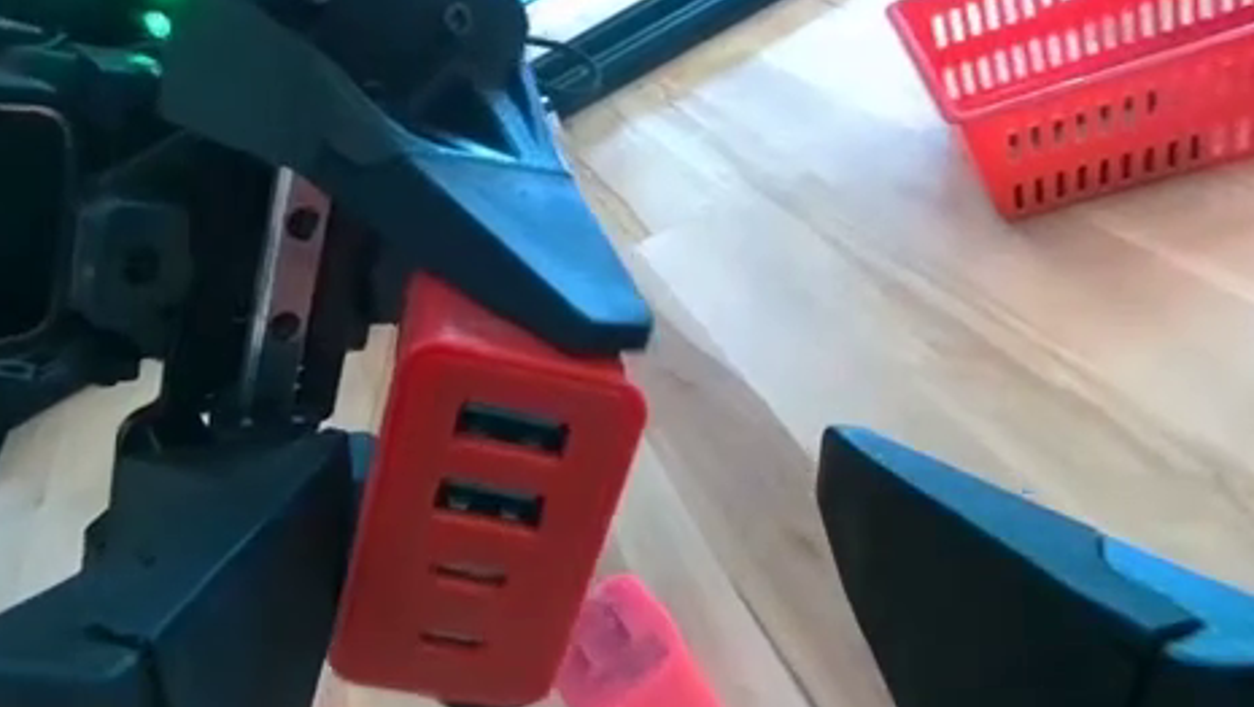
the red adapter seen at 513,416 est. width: 2.7 cm.
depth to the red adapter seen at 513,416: 9.2 cm.
